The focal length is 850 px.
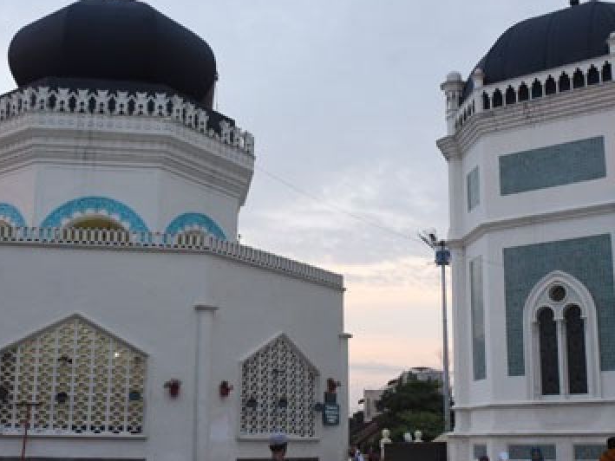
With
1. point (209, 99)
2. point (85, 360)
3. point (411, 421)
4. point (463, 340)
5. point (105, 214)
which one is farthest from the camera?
point (411, 421)

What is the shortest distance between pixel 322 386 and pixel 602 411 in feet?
34.7

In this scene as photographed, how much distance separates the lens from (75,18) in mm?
17227

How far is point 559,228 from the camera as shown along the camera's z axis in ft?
78.2

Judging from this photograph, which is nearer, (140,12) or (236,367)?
(236,367)

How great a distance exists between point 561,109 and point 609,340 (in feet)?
21.7

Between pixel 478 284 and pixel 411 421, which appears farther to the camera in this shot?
pixel 411 421

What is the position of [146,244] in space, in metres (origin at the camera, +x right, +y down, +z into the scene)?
(-2.48, 0.22, 13.14)

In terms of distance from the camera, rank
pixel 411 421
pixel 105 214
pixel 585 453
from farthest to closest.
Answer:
1. pixel 411 421
2. pixel 585 453
3. pixel 105 214

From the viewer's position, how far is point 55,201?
51.5 feet

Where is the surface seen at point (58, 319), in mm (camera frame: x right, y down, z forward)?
(-3675, 1315, 12564)

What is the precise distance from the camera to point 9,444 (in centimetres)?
1202

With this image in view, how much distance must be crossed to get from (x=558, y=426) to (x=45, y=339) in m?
15.1

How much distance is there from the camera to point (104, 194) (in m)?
15.8

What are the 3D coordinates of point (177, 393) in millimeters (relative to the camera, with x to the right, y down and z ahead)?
(-1930, 2427, 12558)

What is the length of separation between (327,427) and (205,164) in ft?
18.7

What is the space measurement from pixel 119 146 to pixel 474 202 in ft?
43.8

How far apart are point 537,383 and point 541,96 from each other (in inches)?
322

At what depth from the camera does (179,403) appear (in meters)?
12.6

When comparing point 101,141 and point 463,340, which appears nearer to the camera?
point 101,141

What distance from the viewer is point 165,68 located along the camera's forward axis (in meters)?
17.4

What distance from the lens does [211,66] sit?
1826 centimetres

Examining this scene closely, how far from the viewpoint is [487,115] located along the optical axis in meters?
25.3
